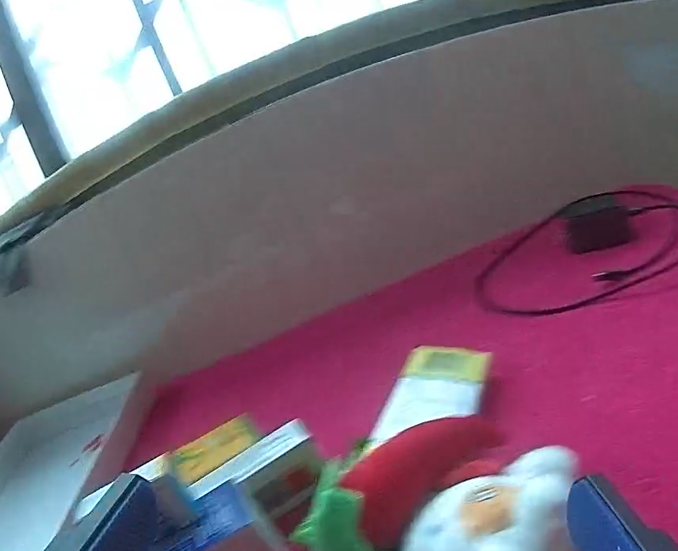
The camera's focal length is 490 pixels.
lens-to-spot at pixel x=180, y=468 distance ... 35 centimetres
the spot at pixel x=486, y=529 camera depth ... 18 centimetres
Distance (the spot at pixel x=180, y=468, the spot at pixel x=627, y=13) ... 75 centimetres
